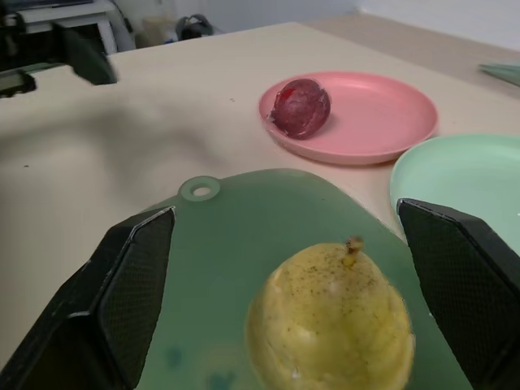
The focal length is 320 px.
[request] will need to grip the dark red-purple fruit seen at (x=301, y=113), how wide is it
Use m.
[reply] about 0.060 meters
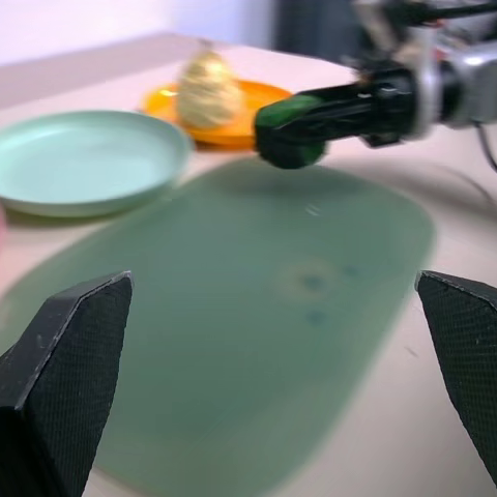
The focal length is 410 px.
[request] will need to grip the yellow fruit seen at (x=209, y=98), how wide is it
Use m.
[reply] about 0.070 meters
